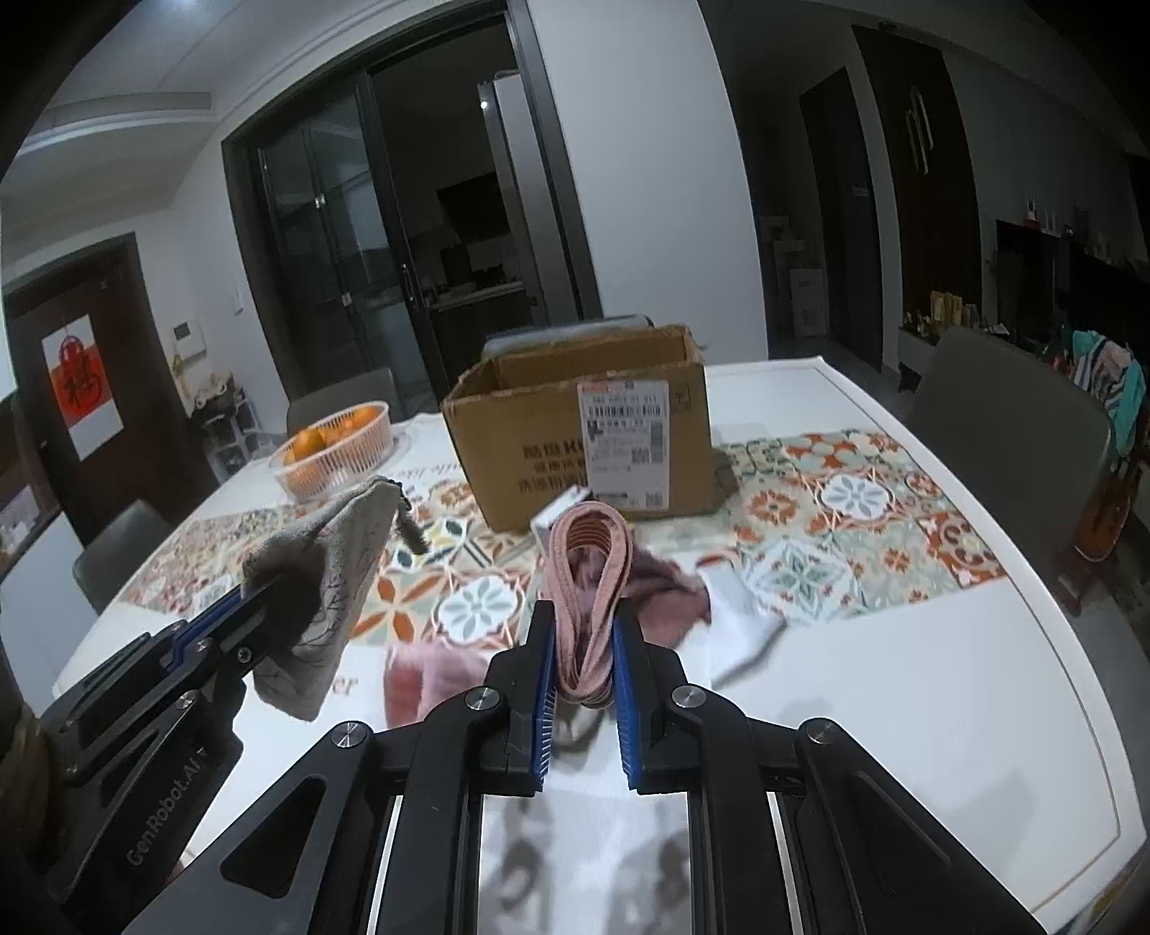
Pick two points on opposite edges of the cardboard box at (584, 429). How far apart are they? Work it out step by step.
Actual size: about 22.7 cm
Edge pixels: (453, 443), (708, 416)
Size in the image = sqrt((708 - 453)^2 + (443 - 416)^2) = 256 px
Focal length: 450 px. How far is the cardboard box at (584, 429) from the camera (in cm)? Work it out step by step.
Depth = focal length * actual size / size in the image = 450 * 22.7 / 256 = 39.9 cm
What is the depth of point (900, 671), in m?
0.221
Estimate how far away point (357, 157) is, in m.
1.261
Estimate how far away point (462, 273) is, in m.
3.478
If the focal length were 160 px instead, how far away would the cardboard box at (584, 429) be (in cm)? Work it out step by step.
Depth = focal length * actual size / size in the image = 160 * 22.7 / 256 = 14.2 cm
